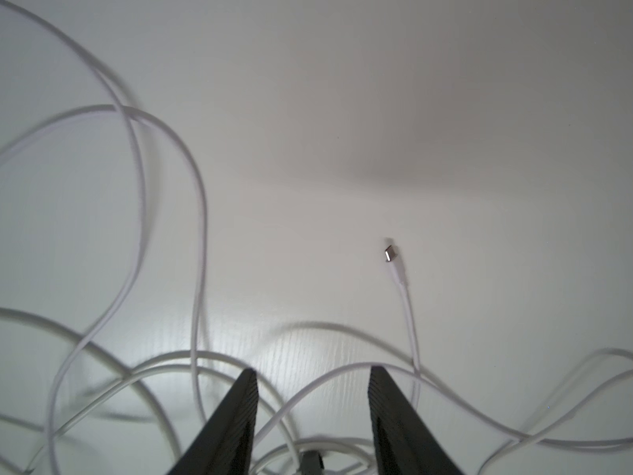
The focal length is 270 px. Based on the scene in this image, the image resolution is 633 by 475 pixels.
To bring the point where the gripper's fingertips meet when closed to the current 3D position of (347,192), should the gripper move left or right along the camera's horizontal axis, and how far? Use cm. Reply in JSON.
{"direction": "right", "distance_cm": 1.9}

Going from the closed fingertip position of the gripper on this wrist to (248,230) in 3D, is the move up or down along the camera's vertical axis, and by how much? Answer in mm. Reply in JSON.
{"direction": "up", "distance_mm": 54}

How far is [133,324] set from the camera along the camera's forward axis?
7.35 inches

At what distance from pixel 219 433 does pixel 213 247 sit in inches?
5.17

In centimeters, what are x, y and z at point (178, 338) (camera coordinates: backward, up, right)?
(-18.9, -6.6, -9.7)

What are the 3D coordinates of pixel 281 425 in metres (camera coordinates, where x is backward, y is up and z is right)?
(-0.199, -0.129, -0.026)

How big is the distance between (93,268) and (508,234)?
11.18 inches

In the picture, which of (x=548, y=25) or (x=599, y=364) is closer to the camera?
(x=548, y=25)

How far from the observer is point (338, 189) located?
0.18 m

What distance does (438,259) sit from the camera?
184 millimetres

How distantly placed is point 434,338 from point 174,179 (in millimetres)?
207

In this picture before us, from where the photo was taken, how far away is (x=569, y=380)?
19.9 cm

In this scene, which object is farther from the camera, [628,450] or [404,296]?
[628,450]

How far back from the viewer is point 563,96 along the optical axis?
0.17 m

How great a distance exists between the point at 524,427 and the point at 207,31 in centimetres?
34.1

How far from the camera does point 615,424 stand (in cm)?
20.5

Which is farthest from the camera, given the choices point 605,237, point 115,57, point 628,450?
point 628,450

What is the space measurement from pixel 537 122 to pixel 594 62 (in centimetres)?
4.8

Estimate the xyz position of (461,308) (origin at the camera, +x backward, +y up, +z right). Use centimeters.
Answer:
(-19.0, -4.7, 10.3)

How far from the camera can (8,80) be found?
0.16 metres

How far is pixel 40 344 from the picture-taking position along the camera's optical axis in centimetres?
18.7

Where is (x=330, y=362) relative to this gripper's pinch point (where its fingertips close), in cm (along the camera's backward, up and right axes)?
(-9.8, -3.5, 1.0)

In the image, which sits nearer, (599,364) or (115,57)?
(115,57)

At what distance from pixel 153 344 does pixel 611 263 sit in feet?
1.07

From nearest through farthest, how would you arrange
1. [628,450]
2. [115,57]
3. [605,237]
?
[115,57], [605,237], [628,450]

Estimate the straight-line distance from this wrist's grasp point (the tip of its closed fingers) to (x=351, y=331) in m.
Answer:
0.10

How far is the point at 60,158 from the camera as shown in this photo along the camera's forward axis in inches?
6.71
